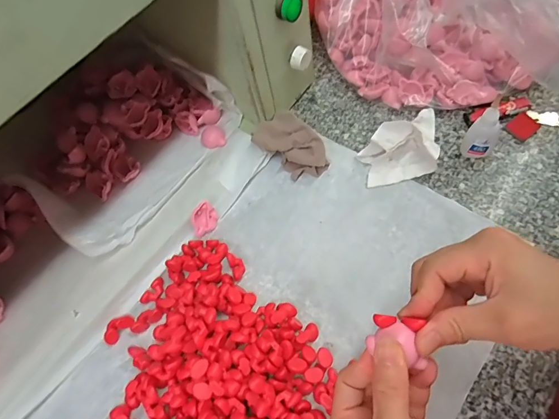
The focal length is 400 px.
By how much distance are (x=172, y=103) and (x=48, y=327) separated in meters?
0.280

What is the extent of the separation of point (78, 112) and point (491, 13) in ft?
1.625

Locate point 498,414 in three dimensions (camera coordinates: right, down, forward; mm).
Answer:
(185, 173, 326)

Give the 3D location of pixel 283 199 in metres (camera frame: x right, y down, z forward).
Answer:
(0.005, -0.012, 0.454)

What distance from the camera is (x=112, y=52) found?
0.506 metres

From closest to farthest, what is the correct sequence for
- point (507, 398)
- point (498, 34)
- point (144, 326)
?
1. point (507, 398)
2. point (144, 326)
3. point (498, 34)

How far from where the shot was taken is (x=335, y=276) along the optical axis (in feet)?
1.312

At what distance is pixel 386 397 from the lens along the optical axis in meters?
0.216

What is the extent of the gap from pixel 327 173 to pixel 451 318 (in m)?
0.261

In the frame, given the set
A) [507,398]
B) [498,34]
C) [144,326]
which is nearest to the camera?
[507,398]

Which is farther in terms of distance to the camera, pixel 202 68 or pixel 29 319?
pixel 202 68

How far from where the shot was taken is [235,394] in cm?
33.2

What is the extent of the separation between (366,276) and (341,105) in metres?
0.238

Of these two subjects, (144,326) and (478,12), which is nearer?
(144,326)

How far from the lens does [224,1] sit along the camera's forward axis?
1.152 ft

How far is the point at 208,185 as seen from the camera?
468 mm

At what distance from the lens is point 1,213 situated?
0.456m

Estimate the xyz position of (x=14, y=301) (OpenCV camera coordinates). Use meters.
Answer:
(-0.268, 0.093, 0.416)

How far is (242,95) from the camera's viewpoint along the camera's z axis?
1.542ft

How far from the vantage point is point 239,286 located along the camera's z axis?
419 mm

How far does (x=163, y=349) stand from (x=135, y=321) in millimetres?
54

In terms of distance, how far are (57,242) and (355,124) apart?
0.368 meters

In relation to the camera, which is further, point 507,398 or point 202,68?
point 202,68
